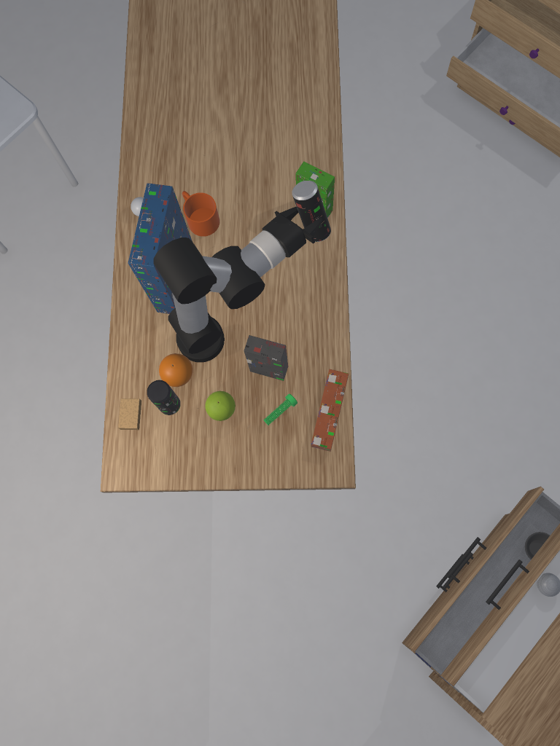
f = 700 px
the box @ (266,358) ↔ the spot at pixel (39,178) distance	1.7 metres.
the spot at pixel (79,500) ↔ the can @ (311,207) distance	1.5 metres.
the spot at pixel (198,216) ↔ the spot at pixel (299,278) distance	0.3 metres.
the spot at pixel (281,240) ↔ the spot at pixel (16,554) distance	1.6 metres.
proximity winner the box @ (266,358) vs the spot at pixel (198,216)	The box @ (266,358).
